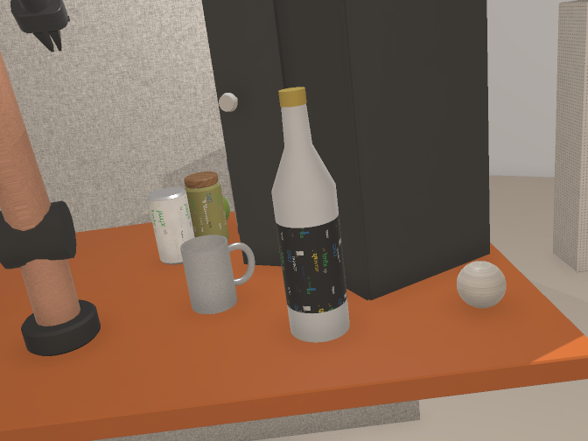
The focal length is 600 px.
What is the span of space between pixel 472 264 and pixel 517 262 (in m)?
2.179

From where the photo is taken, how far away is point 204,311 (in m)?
0.832

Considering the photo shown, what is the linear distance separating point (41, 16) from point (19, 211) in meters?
0.434

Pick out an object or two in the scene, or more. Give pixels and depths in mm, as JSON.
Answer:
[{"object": "bottle", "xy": [308, 230], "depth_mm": 681}, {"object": "mug", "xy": [213, 272], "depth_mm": 813}, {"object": "jar", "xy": [206, 204], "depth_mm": 1037}, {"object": "can", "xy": [171, 222], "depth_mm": 990}]

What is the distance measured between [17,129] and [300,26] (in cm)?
37.3

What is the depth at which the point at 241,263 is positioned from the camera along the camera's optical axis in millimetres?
989

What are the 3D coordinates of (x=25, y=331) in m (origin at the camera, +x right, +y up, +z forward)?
(-0.353, -0.146, 0.773)

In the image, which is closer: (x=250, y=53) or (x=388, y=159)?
(x=388, y=159)

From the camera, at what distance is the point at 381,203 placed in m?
0.785

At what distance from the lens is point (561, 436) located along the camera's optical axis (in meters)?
1.702

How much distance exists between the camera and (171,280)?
0.958m

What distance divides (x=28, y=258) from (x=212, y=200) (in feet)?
1.200

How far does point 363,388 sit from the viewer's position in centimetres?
64.2

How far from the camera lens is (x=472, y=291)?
736 millimetres

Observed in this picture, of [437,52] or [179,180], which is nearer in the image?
[437,52]

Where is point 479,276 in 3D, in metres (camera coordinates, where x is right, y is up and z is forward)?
(0.226, -0.069, 0.734)

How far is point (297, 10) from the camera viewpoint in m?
0.773
